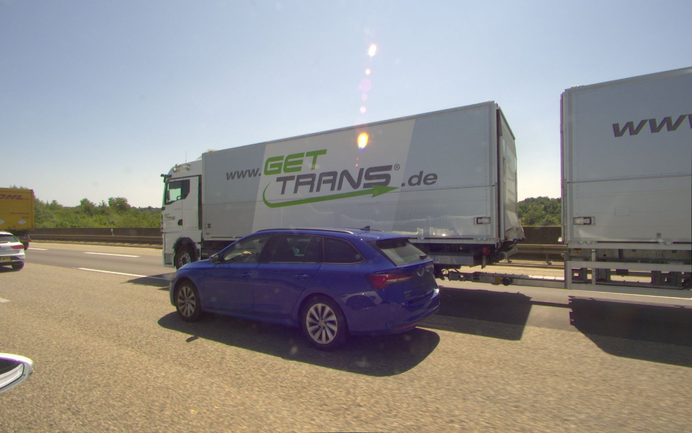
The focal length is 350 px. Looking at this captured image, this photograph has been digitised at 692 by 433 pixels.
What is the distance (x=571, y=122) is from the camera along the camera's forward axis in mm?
5758

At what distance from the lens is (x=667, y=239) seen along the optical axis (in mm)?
5089

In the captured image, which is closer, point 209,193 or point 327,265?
point 327,265

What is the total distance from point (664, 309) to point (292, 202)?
773cm

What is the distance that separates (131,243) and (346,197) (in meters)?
26.8

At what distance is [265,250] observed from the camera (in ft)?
16.6

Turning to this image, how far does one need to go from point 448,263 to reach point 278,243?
3.57 metres

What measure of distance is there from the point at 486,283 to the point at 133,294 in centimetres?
779

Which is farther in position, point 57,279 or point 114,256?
point 114,256

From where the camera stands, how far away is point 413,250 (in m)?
4.56

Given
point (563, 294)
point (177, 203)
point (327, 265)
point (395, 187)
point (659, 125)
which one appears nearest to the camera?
point (327, 265)

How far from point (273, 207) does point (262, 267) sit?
14.6ft

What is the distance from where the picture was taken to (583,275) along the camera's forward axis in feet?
21.1

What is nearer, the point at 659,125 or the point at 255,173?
the point at 659,125

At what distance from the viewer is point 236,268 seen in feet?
16.6

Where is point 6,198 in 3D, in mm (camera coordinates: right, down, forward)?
(-22505, -1540, 23424)

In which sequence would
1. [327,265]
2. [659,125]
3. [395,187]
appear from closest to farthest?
[327,265] < [659,125] < [395,187]

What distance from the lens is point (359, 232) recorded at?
461 centimetres

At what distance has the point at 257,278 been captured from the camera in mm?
4816

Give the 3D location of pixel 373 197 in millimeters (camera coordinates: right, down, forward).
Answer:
(589, -531, 7588)

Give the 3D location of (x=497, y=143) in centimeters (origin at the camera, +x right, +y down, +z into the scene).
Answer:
(270, -136, 634)

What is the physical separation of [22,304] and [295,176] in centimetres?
605

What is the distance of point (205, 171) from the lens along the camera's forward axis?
10.5m
